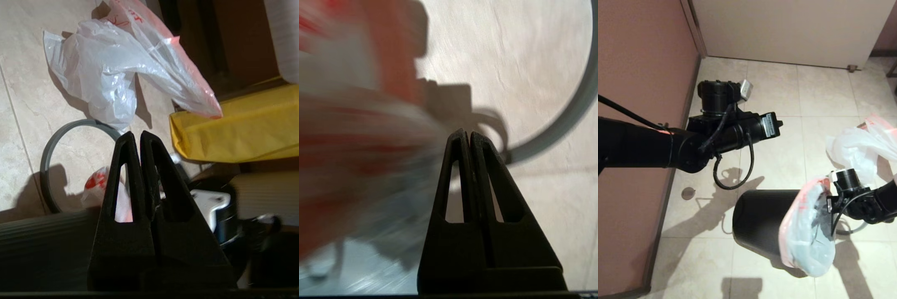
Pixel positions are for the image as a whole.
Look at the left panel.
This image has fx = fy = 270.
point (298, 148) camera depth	730 millimetres.
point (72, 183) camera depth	577 millimetres.
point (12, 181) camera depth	479 millimetres.
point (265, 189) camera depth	794 millimetres.
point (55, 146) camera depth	557 millimetres.
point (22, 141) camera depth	506 millimetres.
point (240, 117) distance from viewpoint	720 millimetres.
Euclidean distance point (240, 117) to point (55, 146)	466 millimetres.
